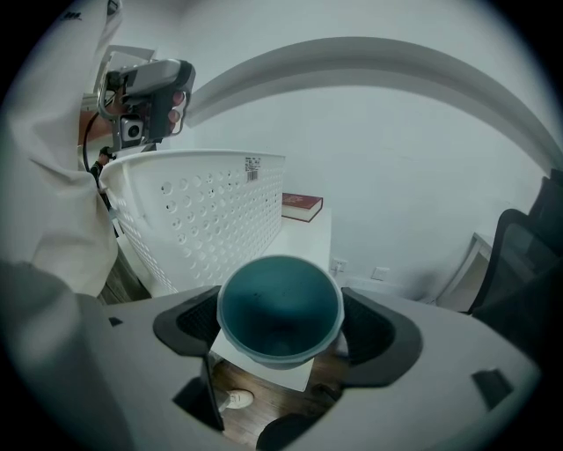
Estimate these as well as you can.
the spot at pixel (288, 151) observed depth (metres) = 0.660
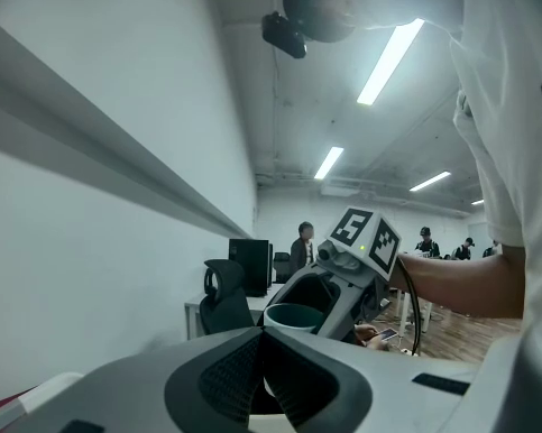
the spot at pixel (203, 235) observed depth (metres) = 1.467
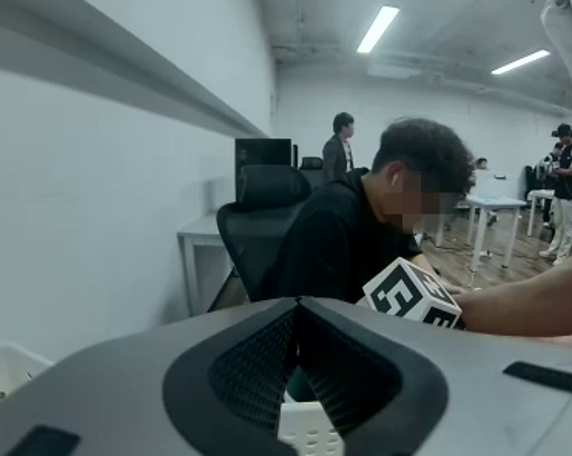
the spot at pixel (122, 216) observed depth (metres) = 0.758
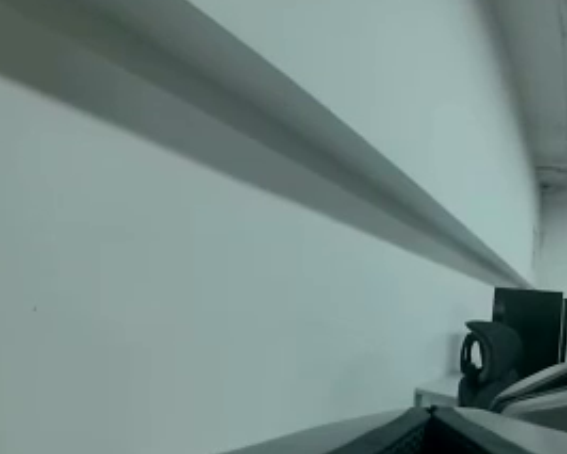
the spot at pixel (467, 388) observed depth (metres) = 0.629
